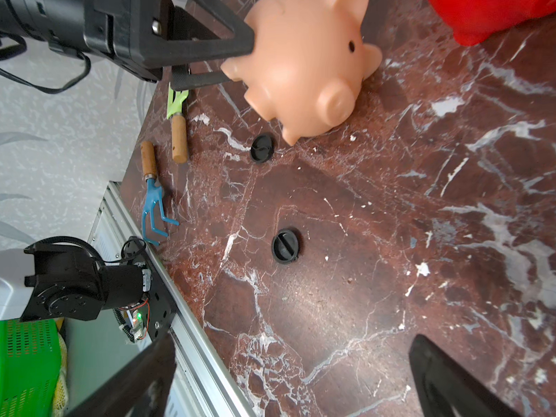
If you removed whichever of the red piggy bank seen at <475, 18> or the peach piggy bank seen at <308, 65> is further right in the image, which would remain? the peach piggy bank
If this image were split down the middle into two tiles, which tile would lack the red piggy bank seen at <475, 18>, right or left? left
